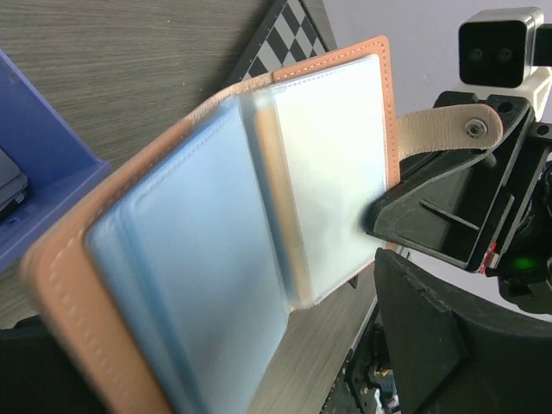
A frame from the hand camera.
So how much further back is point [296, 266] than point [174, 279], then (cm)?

5.5

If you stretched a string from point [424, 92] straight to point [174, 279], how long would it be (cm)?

68.4

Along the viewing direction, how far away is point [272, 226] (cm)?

13.0

